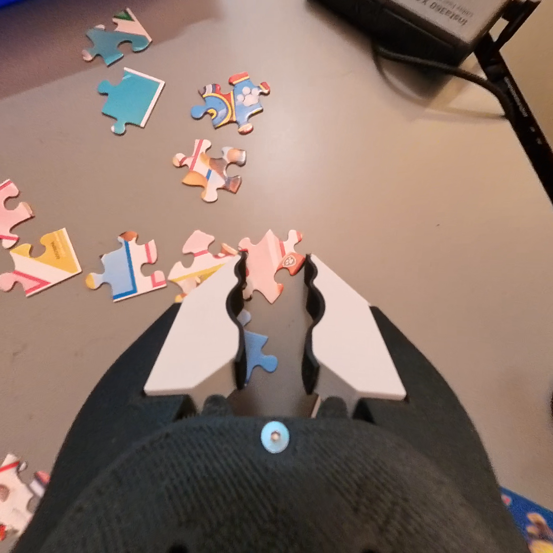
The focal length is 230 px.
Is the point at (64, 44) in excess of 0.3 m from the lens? no
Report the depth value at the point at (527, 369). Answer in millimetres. 147 mm
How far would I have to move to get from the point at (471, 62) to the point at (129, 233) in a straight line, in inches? 11.0 in
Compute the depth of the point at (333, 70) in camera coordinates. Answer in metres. 0.174 m
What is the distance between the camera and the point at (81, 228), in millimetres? 159 mm
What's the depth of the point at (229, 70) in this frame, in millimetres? 174 mm
